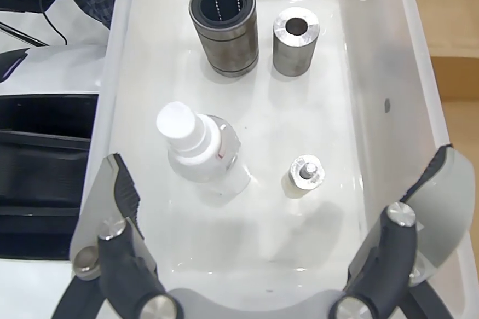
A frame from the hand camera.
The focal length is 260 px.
Tell me which is smaller in real life, the steel sleeve near <295, 42> or the black bearing near <225, 24>.
steel sleeve
Which side is the black bearing near <225, 24> on compared to the small stud near <302, 177> in the image, right or left?
left
To get to the steel sleeve near <295, 42>, does the small stud near <302, 177> need to travel up or down in the frame?
up
